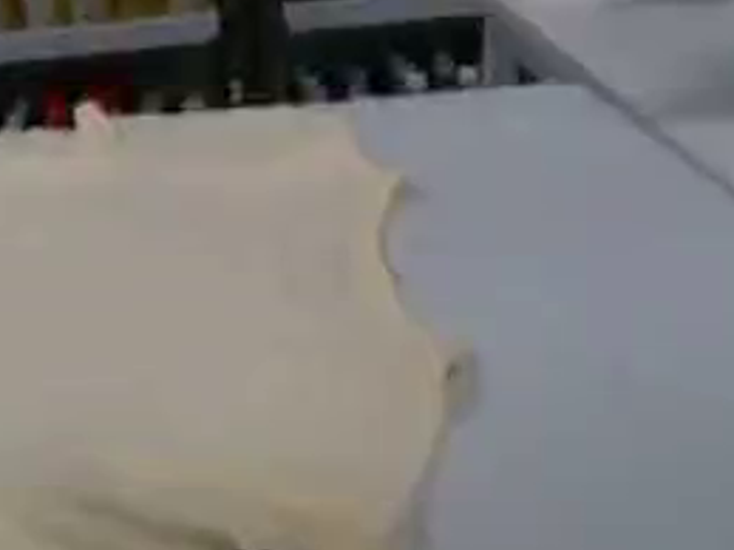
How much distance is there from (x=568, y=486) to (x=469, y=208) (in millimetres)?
245

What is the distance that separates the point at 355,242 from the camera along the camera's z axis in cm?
50.5

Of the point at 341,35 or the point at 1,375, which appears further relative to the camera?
the point at 341,35

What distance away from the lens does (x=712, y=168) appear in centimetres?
59.7

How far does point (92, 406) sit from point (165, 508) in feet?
0.25

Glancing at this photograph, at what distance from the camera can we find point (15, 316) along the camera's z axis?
0.44 meters

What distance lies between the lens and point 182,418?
1.176ft

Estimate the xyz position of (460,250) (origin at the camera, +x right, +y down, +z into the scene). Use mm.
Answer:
(46, -11, 496)

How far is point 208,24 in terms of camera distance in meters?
1.42

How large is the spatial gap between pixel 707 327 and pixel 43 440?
28.1 cm

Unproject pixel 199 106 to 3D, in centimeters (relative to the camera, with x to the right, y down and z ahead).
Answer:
(-27.6, -27.2, 154.5)

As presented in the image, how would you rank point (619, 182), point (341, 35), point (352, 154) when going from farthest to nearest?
point (341, 35) > point (352, 154) > point (619, 182)

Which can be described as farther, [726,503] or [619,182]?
[619,182]

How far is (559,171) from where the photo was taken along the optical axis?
596 millimetres

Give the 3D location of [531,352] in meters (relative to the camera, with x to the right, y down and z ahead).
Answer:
(0.067, 0.033, 0.404)

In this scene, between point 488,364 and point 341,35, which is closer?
point 488,364

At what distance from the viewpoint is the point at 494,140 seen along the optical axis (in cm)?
64.9

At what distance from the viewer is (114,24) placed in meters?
1.39

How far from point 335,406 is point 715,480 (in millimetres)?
135

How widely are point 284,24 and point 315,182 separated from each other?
2.839 feet

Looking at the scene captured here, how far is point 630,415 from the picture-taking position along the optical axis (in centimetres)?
36.2

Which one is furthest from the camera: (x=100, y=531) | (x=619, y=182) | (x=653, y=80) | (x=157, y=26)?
(x=157, y=26)

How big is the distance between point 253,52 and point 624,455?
1.12m
